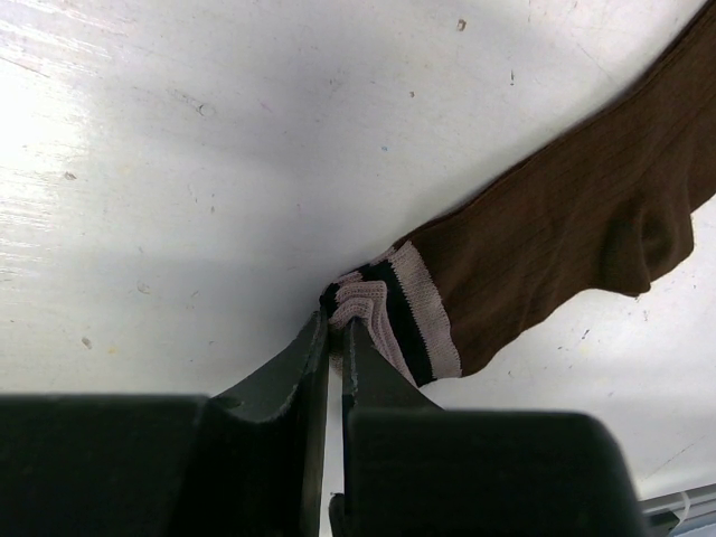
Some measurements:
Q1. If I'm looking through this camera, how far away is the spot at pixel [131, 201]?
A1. Around 4.5 inches

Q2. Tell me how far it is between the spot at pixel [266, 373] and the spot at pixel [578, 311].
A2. Around 6.9 inches

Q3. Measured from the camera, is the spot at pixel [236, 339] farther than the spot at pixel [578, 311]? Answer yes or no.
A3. No

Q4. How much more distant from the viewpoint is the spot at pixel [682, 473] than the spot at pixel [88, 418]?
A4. Around 14.6 inches

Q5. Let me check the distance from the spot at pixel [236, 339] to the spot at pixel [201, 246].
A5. Around 1.4 inches

